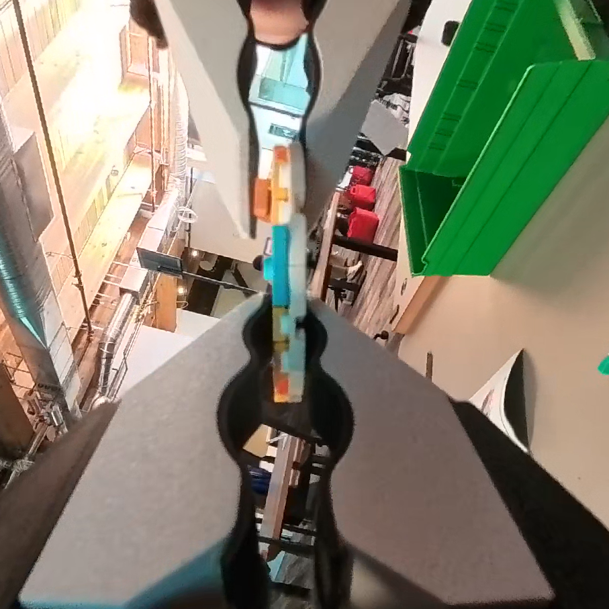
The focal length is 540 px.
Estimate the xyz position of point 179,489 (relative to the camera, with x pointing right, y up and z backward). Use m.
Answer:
(-0.018, -0.028, -0.076)

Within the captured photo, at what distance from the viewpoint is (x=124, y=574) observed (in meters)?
0.063

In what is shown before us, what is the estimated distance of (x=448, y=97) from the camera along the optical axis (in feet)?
2.424

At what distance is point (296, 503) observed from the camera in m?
2.600

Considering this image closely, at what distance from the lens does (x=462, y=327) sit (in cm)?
75.3

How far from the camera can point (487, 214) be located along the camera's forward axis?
624 mm

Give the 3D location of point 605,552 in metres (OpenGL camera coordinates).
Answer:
(0.039, -0.033, -0.069)

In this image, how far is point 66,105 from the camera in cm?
488.4

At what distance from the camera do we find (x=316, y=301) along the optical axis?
0.129 m

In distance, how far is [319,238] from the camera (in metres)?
3.943

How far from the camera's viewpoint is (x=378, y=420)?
0.298 feet
